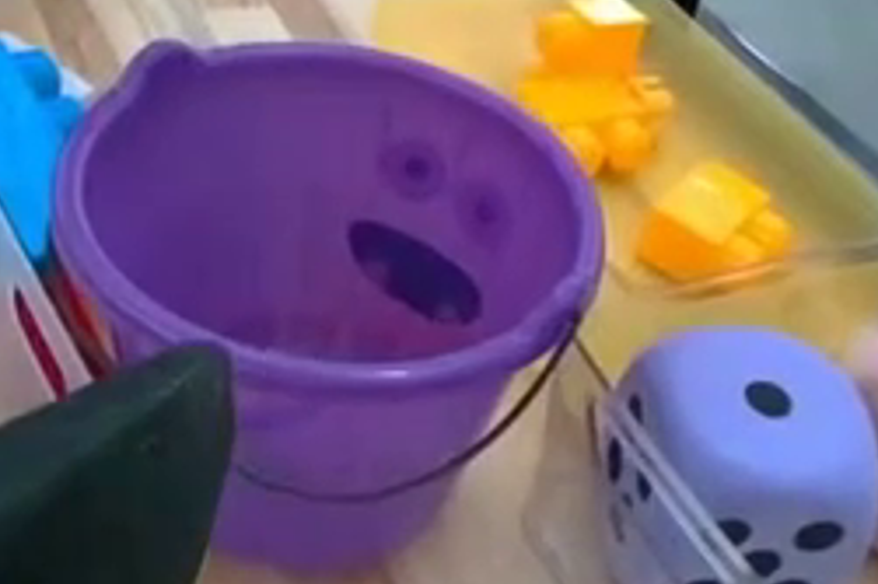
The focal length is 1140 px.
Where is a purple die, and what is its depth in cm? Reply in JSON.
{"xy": [743, 403], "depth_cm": 38.8}
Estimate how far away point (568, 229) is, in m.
0.38
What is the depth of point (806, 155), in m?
0.59
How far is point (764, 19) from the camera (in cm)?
291.8
